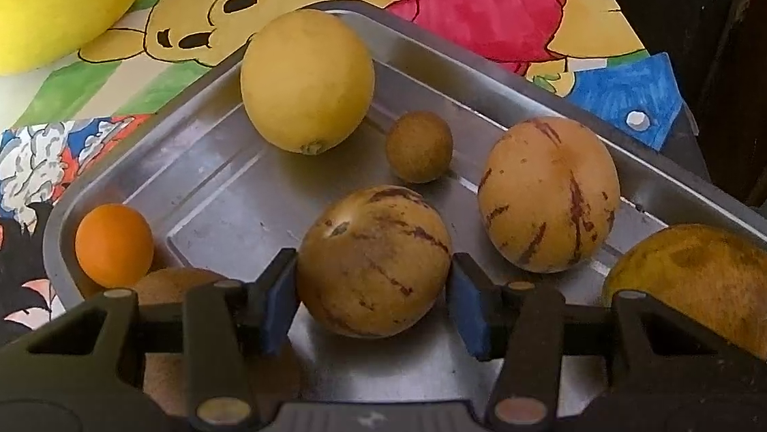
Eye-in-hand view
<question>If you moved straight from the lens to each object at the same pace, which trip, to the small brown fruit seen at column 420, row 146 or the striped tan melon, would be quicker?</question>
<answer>the striped tan melon</answer>
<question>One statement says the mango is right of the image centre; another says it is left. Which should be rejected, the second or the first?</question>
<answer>the second</answer>
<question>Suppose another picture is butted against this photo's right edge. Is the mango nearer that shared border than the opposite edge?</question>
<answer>yes</answer>
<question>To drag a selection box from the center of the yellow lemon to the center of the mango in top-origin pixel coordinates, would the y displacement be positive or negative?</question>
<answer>positive</answer>
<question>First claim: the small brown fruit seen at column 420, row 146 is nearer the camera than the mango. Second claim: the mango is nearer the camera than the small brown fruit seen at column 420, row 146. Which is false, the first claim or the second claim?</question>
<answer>the first claim</answer>
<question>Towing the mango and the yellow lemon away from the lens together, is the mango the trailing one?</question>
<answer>yes</answer>
